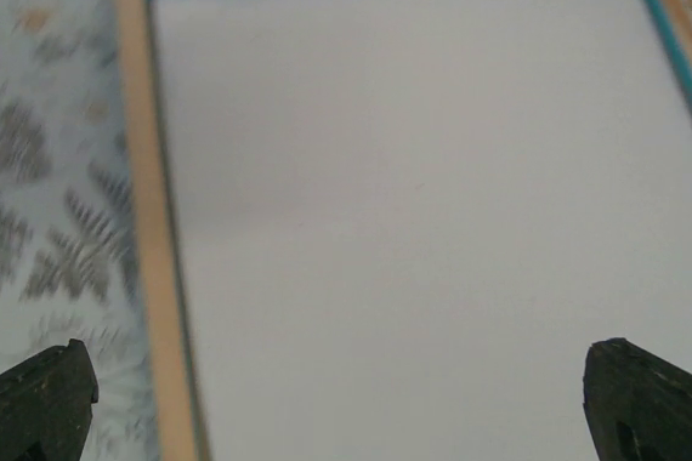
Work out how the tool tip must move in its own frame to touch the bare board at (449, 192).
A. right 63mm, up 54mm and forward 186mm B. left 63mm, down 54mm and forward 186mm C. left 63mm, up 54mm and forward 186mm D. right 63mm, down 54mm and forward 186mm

D

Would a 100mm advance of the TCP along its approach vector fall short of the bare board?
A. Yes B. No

A

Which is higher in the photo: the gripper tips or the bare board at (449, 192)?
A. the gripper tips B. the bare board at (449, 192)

B

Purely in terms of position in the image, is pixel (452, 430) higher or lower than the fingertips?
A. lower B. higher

A

